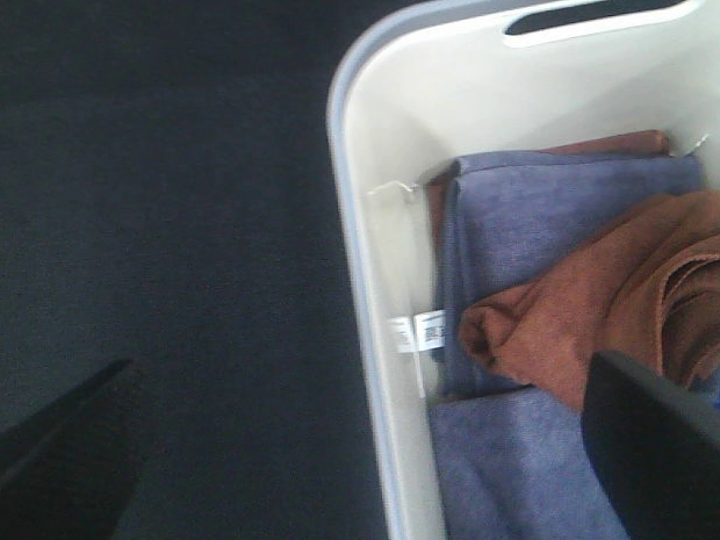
### Give me the depth of the point at (596, 315). (in mm) No need to be exact.
341

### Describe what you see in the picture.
A white plastic bin with a handle slot holds blue and reddish-brown cloths, next to a dark surface, with two dark gripper fingers at the lower edges.

### How much distance lies between the surface at (182, 491) and the point at (596, 315), point to point in mm? No need to be exact.
317

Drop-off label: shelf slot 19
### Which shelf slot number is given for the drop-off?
Slot 19

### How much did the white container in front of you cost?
I can't tell the container's price from this photo.

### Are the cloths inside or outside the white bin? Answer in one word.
Inside

### Depth reading at the surface at (72, 373) in mm? No need to be exact.
460

